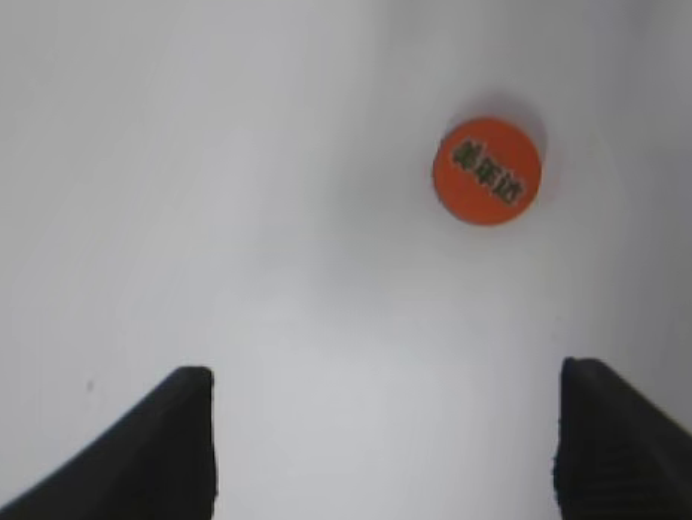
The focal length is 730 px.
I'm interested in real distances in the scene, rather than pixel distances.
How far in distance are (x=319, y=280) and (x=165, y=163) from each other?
53 millimetres

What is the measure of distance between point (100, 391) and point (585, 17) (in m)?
0.17

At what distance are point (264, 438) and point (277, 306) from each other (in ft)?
0.13

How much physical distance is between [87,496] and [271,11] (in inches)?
5.77

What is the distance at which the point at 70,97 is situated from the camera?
0.21 meters

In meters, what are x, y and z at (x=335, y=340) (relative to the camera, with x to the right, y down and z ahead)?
(-0.003, 0.023, 0.210)

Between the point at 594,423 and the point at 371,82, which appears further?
the point at 371,82

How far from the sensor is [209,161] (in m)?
0.21

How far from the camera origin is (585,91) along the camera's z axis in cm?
18.9

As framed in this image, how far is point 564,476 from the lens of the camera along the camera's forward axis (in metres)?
0.11

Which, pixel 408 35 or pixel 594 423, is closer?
pixel 594 423

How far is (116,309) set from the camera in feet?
0.71

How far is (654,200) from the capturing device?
0.627 feet

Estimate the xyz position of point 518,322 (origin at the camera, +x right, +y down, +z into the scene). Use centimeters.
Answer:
(4.8, 1.8, 20.2)

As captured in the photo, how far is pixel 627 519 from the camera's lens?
8.9 centimetres

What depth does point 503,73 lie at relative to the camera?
0.626 ft

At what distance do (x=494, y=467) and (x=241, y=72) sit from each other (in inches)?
5.20

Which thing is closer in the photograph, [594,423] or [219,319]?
[594,423]

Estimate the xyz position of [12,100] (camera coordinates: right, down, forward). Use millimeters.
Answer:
(-91, -44, 210)

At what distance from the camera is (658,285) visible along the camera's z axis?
195 millimetres

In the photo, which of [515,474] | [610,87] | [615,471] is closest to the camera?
[615,471]

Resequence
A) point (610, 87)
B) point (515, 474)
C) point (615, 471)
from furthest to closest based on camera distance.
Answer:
point (515, 474), point (610, 87), point (615, 471)

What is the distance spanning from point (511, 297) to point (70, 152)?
0.423 feet
